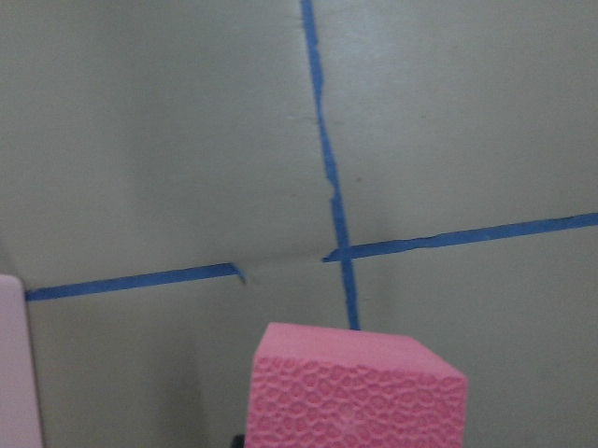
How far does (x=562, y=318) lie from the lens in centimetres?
32.6

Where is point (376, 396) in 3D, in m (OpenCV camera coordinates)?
(0.024, 0.055, 0.136)

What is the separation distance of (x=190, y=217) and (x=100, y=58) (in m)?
0.16

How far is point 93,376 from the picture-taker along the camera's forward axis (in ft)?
1.13

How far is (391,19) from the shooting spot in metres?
0.36

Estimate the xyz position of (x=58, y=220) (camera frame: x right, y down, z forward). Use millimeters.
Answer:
(-202, -2, 360)

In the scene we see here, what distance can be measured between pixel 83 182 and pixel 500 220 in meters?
0.34

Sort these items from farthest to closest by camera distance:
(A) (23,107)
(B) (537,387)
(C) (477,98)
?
(A) (23,107), (C) (477,98), (B) (537,387)

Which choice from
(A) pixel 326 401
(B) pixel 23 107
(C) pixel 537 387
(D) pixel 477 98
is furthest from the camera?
(B) pixel 23 107

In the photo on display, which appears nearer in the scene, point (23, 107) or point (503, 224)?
point (503, 224)

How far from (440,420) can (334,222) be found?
221 millimetres

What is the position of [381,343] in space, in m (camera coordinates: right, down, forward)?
(0.031, 0.046, 0.164)

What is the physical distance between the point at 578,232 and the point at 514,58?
14.8cm

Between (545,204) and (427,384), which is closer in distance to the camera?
(427,384)

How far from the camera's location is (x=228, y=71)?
365 mm

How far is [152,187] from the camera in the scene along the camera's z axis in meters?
0.36

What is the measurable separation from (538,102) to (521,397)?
23.0 centimetres

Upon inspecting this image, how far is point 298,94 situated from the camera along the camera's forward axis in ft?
1.18

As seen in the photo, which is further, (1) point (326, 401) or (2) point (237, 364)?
(2) point (237, 364)

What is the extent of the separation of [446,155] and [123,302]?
28.5cm

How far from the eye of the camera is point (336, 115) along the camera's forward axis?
35.4 cm

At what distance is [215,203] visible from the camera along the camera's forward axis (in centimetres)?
35.3

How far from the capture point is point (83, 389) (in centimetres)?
34.4
